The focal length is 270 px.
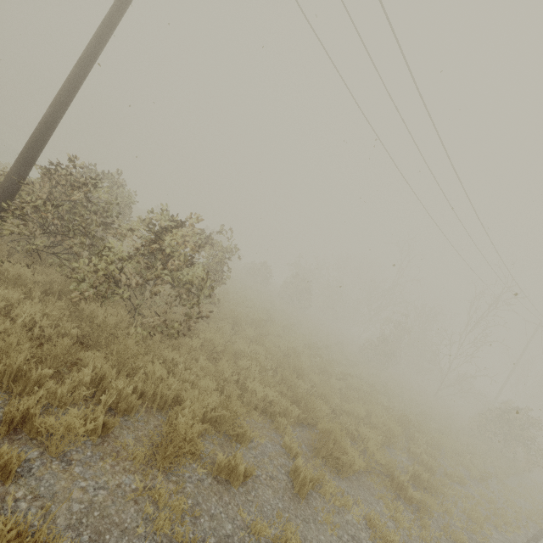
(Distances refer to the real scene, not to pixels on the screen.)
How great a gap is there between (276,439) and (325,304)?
100 ft

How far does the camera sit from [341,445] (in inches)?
212

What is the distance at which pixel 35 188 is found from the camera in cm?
598

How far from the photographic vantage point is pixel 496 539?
6.39 metres

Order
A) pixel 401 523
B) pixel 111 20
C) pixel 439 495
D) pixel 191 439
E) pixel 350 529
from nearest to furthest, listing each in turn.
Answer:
pixel 191 439 → pixel 350 529 → pixel 401 523 → pixel 111 20 → pixel 439 495

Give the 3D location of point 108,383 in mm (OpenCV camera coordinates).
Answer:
(-2276, 1566, 3783)

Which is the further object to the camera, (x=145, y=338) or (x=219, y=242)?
(x=219, y=242)

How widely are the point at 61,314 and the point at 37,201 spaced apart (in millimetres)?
2441

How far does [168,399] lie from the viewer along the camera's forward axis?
432 cm

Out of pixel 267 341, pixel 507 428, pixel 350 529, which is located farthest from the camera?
pixel 507 428

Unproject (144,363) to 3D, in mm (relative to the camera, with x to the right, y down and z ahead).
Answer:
(-2164, 1571, 4633)

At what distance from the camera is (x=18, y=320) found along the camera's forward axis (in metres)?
4.11

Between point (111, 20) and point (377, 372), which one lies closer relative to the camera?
point (111, 20)

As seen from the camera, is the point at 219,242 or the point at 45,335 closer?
the point at 45,335

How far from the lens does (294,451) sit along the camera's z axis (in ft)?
16.2

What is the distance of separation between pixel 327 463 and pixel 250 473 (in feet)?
7.77

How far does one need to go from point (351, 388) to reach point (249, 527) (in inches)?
359

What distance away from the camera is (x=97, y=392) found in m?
3.77

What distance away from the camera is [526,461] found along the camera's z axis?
556 inches

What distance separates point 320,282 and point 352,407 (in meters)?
33.1

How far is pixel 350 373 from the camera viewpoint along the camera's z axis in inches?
473

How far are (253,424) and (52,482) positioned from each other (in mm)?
3385

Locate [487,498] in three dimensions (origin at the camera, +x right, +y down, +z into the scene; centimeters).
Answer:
(670, 705, 843)
